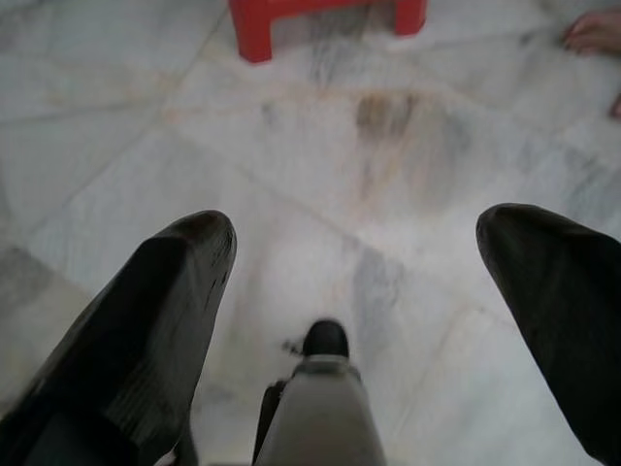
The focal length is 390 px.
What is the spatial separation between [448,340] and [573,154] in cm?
38.7

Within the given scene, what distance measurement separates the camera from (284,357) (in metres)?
0.64

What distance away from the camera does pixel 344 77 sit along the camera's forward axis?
2.327 feet

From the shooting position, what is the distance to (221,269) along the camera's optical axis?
9.5 centimetres

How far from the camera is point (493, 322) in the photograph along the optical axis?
0.63 m

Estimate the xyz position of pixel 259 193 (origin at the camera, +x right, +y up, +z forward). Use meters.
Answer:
(-0.089, 0.058, 0.686)

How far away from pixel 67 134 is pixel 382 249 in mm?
651

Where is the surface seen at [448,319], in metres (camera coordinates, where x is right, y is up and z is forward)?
(0.221, -0.149, 0.632)

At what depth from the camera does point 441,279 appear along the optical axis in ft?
2.11

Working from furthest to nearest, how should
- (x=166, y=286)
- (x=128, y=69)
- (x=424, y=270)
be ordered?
(x=128, y=69), (x=424, y=270), (x=166, y=286)

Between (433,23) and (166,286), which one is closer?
(166,286)

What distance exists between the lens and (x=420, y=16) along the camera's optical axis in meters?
0.69

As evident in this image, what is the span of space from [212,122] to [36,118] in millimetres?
393

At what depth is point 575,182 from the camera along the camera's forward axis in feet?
2.19

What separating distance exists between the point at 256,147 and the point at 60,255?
404 mm

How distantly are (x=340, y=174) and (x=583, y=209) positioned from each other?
40.9 cm

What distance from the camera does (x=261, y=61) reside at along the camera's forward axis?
0.72m

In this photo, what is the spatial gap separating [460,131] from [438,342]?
14.15 inches

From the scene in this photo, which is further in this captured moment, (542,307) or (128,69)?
(128,69)

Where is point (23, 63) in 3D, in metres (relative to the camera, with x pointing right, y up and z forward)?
(-0.608, 0.346, 0.836)

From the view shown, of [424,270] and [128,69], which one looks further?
[128,69]

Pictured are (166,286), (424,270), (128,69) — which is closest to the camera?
(166,286)

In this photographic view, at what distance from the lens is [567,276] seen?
0.07m
